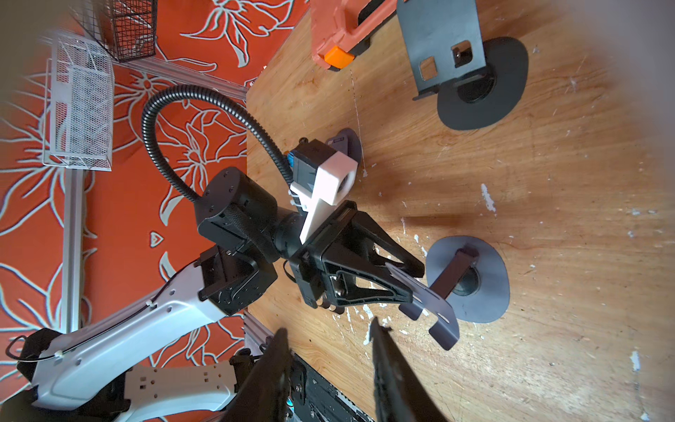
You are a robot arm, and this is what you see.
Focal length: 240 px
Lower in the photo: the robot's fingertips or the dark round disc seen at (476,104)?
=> The robot's fingertips are lower in the photo.
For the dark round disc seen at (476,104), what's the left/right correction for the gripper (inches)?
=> It's 5.9 inches right.
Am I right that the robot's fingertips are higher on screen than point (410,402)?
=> Yes.
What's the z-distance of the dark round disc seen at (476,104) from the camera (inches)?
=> 9.7 inches from the camera.
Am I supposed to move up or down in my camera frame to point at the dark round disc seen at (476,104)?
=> Up, as the camera sees it.
